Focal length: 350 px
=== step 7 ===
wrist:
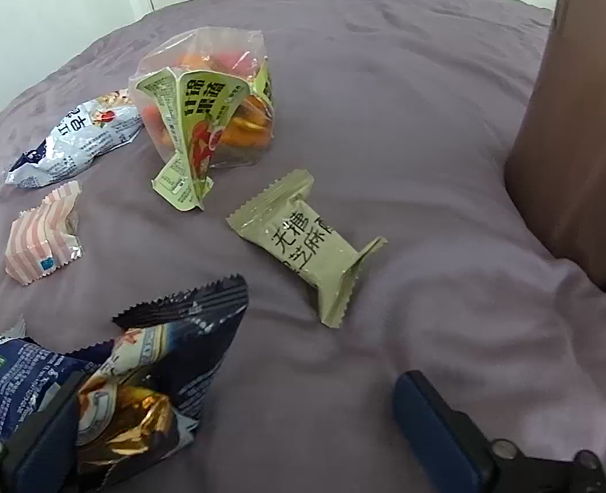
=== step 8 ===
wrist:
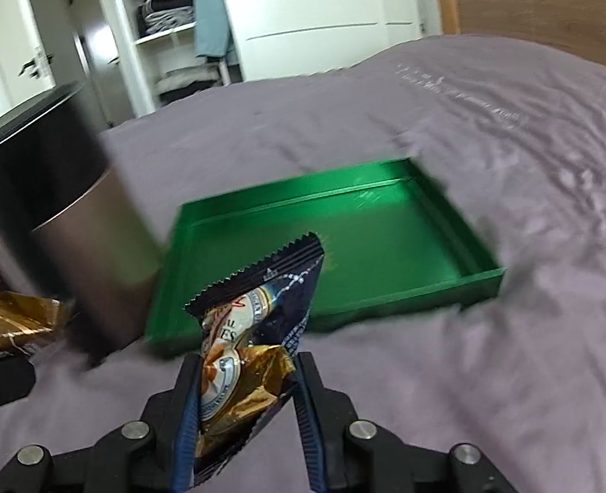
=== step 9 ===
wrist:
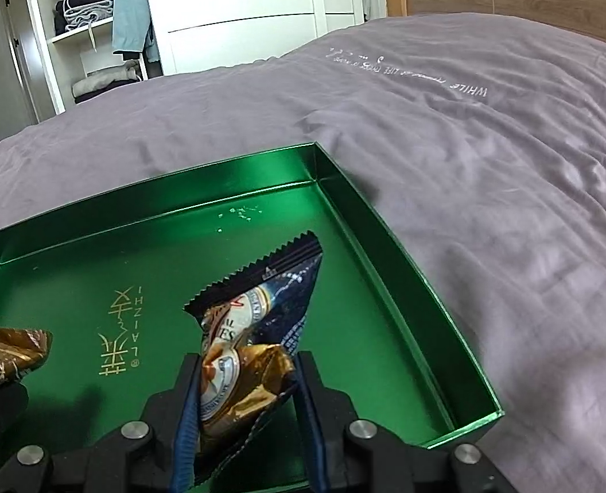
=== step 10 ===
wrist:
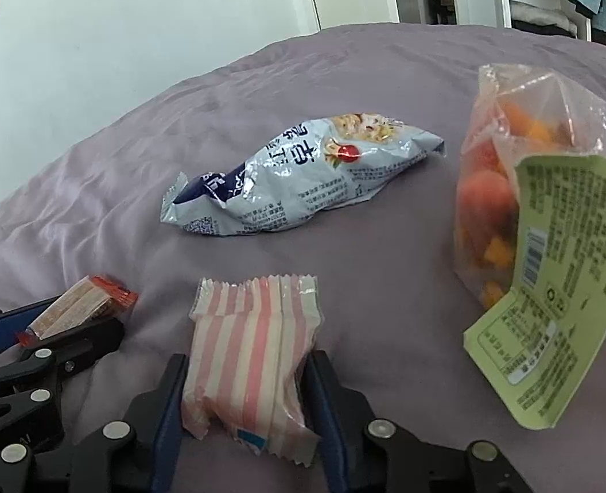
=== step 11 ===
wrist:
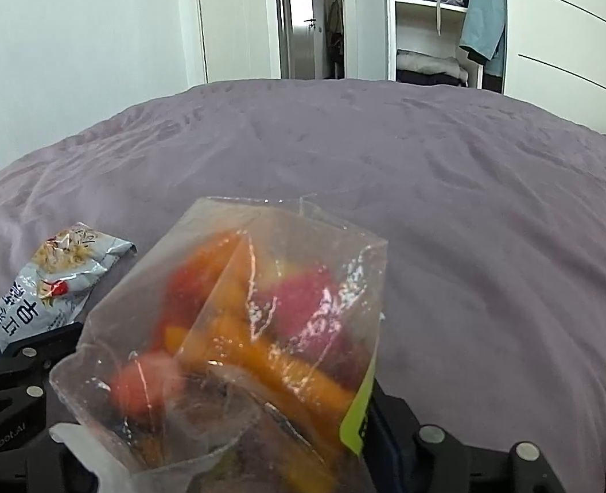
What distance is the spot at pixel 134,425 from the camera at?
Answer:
0.074 meters
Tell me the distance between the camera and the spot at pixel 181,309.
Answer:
0.091 meters
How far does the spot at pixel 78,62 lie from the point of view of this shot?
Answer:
1.071 meters
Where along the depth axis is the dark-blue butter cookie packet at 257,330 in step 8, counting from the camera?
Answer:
0.104 meters
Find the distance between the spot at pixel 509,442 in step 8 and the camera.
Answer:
0.169 meters
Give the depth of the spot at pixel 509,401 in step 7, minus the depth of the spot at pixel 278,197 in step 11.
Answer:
-0.152 meters
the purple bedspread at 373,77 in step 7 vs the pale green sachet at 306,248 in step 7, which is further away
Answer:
The purple bedspread
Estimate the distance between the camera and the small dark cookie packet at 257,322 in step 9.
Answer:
0.099 meters
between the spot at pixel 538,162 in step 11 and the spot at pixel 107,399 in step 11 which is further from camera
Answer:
The spot at pixel 538,162 in step 11
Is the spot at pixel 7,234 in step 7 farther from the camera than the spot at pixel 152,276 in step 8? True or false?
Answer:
False
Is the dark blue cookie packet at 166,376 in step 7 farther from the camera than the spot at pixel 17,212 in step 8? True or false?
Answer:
False
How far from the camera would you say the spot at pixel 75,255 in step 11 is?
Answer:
0.147 meters
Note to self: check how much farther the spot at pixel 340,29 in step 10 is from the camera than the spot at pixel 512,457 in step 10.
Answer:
0.730 meters
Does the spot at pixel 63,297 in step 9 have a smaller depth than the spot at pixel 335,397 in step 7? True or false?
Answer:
False
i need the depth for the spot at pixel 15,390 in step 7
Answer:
0.076 meters
